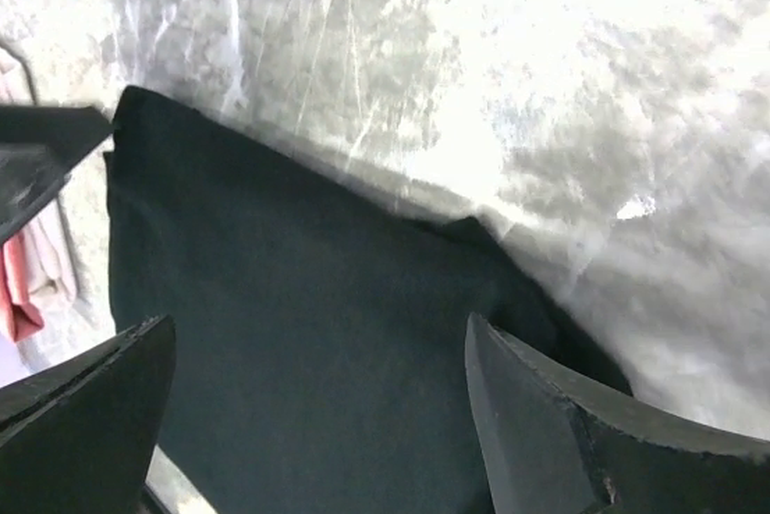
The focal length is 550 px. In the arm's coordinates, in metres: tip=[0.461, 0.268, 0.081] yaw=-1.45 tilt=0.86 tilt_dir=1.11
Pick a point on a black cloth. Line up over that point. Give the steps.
Black cloth: pixel (320, 424)
Where the gripper would land: (409, 279)
Gap right in the picture: about -0.036 m
Gap up in the picture: about -0.078 m
Picture right, in the arm's axes = (cos(yaw), sin(yaw)) = (cos(-1.45), sin(-1.45)) = (0.121, -0.993)
Picture up, in the arm's axes = (-sin(yaw), cos(yaw)) = (0.993, 0.121)
Move = gap right * picture right + gap up * picture up = -0.036 * (0.121, -0.993) + (-0.078) * (0.993, 0.121) = (-0.082, 0.026) m
Goal = tip + move = (0.461, 0.268) + (-0.082, 0.026) = (0.379, 0.294) m
Distance to move = sqrt((-0.082)^2 + 0.026^2) = 0.086 m
Lined up to begin with (within 0.02 m)? 0.086 >= 0.02, so no
